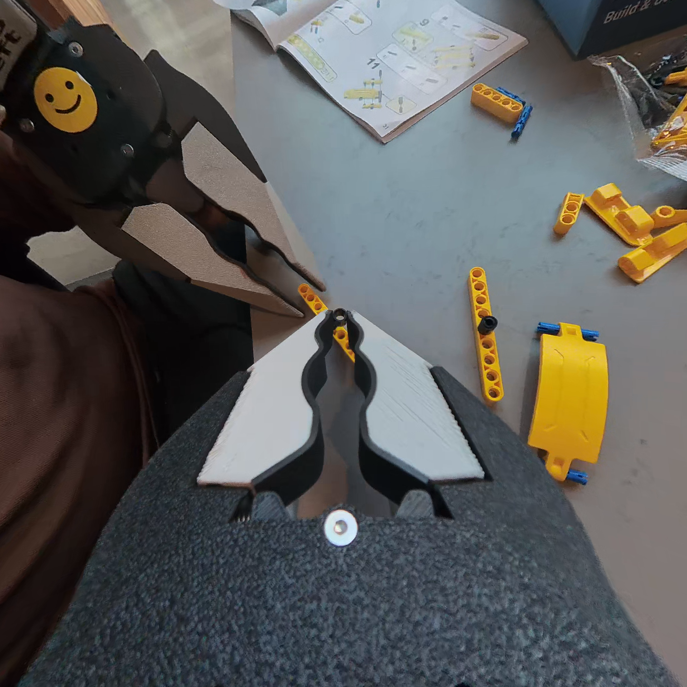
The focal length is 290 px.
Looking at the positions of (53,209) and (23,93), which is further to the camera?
(53,209)

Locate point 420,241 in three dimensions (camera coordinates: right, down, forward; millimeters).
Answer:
(48, -63, 179)

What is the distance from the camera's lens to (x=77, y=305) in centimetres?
28.5

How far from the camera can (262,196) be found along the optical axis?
0.151 meters

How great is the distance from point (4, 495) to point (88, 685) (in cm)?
24.4

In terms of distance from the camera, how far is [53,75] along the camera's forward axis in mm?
129

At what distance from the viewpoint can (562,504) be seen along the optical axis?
0.059 m

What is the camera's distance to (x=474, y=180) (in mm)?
183

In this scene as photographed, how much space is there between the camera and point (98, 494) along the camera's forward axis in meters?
0.227

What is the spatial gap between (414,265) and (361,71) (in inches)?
7.46

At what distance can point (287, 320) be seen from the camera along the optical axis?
0.602 feet

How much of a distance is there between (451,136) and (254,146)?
0.159 meters

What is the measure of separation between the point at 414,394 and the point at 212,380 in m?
0.243

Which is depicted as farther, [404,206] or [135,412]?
[135,412]

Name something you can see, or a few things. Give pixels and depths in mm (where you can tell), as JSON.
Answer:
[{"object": "small black pin", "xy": [339, 315]}, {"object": "curved yellow panel", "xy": [569, 401], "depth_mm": 120}, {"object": "booklet", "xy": [390, 55], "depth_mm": 235}]

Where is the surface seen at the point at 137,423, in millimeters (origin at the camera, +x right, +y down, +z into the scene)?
(-184, 71, 258)

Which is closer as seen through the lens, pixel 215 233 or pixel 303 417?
pixel 303 417

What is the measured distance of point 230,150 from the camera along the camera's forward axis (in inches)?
5.73
